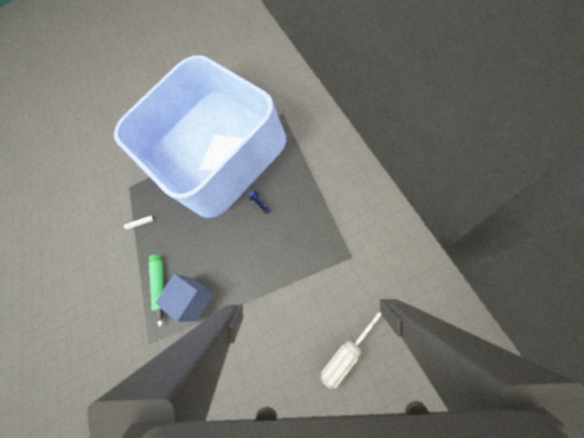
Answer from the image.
axial distance tip to the tile at (219,151) (meters): 0.359
L/R of the screwdriver at (343,361) w.r.t. gripper: right
the bolt at (258,201) vs the marker at (156,284) nearest fingers: bolt
